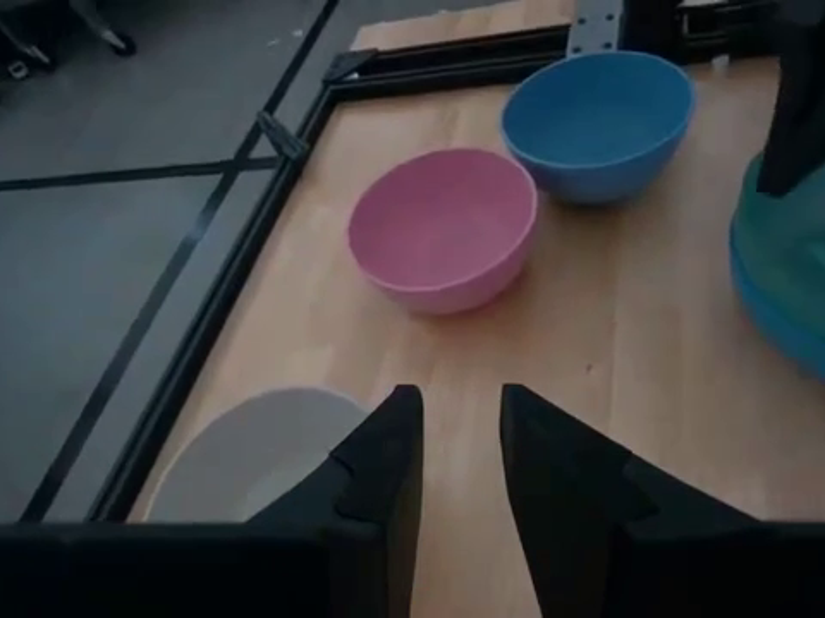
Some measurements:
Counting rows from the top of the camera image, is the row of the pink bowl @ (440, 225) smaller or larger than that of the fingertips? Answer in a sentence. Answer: The row number is smaller for the pink bowl @ (440, 225).
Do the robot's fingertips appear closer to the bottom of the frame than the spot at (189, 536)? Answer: No.
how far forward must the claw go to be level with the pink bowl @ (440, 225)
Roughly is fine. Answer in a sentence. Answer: Looking down the gripper's axis, the fingertips are behind the pink bowl @ (440, 225) by 38 centimetres.
